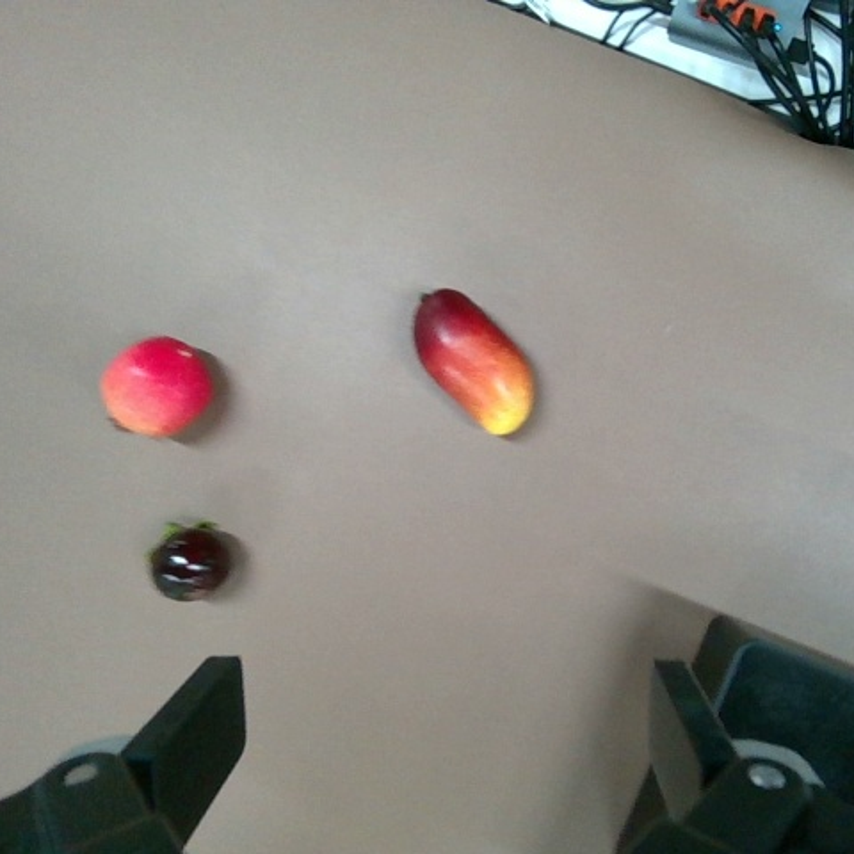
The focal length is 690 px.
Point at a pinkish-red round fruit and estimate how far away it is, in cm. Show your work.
Pixel: (157, 383)
Endpoints: (118, 424), (194, 349)
Apparent size = sqrt((194 - 118)^2 + (424 - 349)^2) = 107 px
Real size ≈ 8.1 cm
Distance = focal length * real size / apparent size = 690 * 8.1 / 107 = 52.2 cm
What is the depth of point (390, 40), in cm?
57.0
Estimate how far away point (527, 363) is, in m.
0.561
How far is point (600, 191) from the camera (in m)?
0.555
